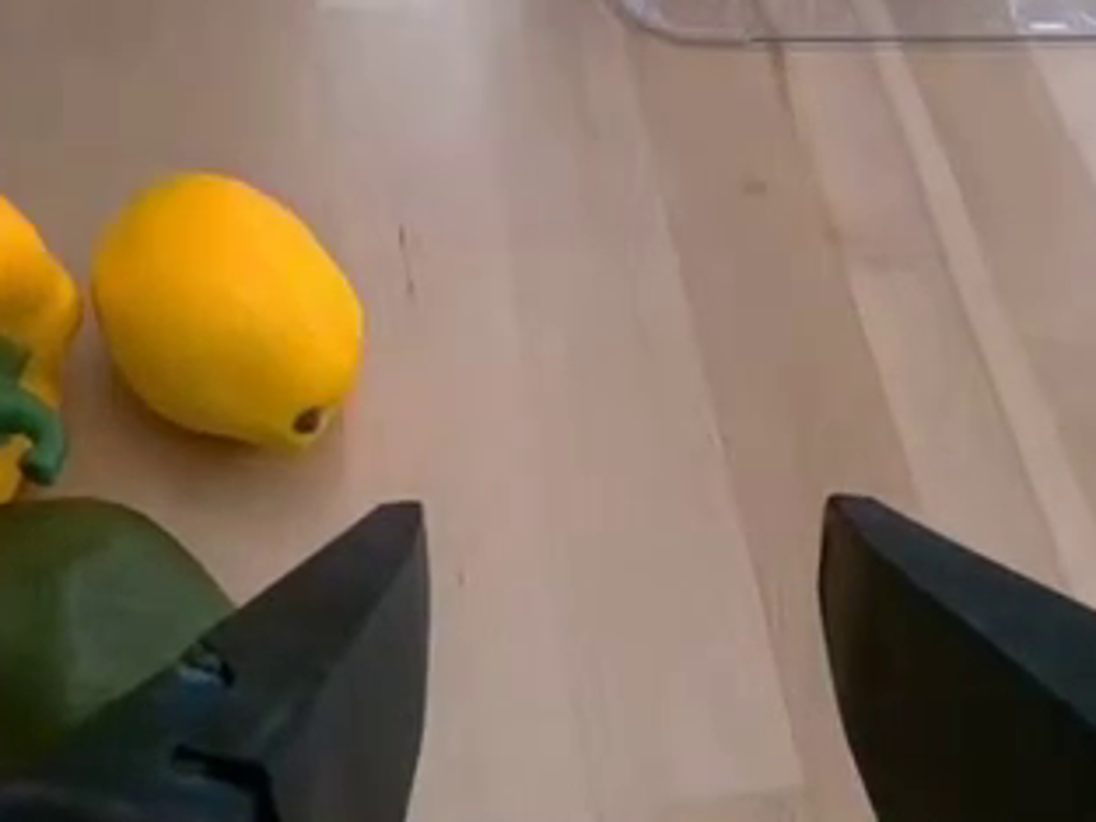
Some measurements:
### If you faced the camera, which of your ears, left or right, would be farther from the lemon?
Left.

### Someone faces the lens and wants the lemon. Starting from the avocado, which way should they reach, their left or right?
Left.

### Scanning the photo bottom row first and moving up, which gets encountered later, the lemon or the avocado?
The lemon.

